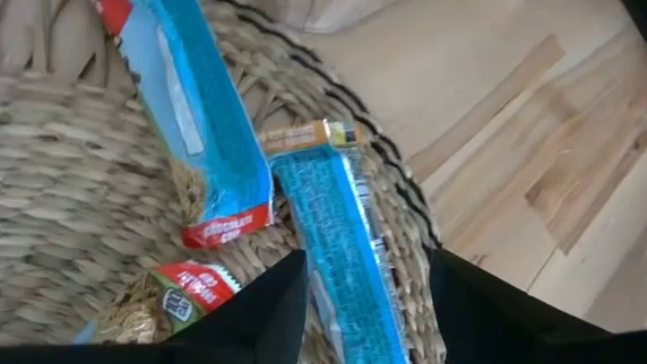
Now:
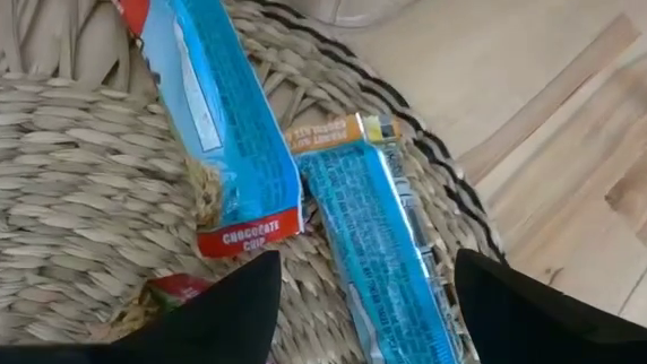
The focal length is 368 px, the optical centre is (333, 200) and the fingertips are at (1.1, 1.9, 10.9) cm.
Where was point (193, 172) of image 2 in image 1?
[177, 172]
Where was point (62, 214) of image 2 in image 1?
[45, 205]
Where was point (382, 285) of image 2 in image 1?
[342, 271]
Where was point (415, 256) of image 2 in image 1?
[370, 247]
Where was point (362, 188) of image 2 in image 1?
[328, 188]
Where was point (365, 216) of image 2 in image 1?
[330, 213]
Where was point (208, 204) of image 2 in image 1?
[193, 202]
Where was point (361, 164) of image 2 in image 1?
[327, 167]
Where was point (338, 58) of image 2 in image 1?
[307, 63]
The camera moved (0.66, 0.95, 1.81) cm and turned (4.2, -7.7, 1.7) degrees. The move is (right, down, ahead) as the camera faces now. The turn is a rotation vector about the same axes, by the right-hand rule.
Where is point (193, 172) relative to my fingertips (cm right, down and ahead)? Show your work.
Match in image 1: (177, 172)
Lens distortion: small
Without the rotation = (177, 172) rotated by (-4.2, 7.7, -1.7) degrees = (232, 203)
Disparity in x = 232 - 193 = 39 px
Pixels from centre = 232 - 333 = -101 px
Depth = (focal length * move right - pixels from centre * move ahead) / disparity = (368 * 0.66 - (-101) * 1.81) / 39 = (242.88 - (-182.81)) / 39 = 425.69 / 39 = 10.9 cm
Right of the camera = (x - centre x) * depth / focal length = (193 - 333) * 10.9 / 368 = -4.1 cm
Down from the camera = (y - centre y) * depth / focal length = (172 - 200) * 10.9 / 368 = -0.8 cm
From the fingertips = (right, down, depth) - fingertips = (-4.1, -0.8, 10.9) - (1.1, 1.9, 10.9) = (-5.2, -2.7, 0.0) cm
Between the fingers? no
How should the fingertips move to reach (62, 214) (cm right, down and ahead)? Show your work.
Match in image 1: (45, 205)
Lens distortion: small
Without the rotation = (45, 205) rotated by (-4.2, 7.7, -1.7) degrees = (117, 238)
Disparity in x = 117 - 62 = 55 px
Pixels from centre = 117 - 333 = -216 px
Depth = (focal length * move right - pixels from centre * move ahead) / disparity = (368 * 0.66 - (-216) * 1.81) / 55 = (242.88 - (-390.96)) / 55 = 633.84 / 55 = 11.5 cm
Right of the camera = (x - centre x) * depth / focal length = (62 - 333) * 11.5 / 368 = -8.5 cm
Down from the camera = (y - centre y) * depth / focal length = (214 - 200) * 11.5 / 368 = 0.4 cm
From the fingertips = (right, down, depth) - fingertips = (-8.5, 0.4, 11.5) - (1.1, 1.9, 10.9) = (-9.6, -1.5, 0.6) cm
Between the fingers? no
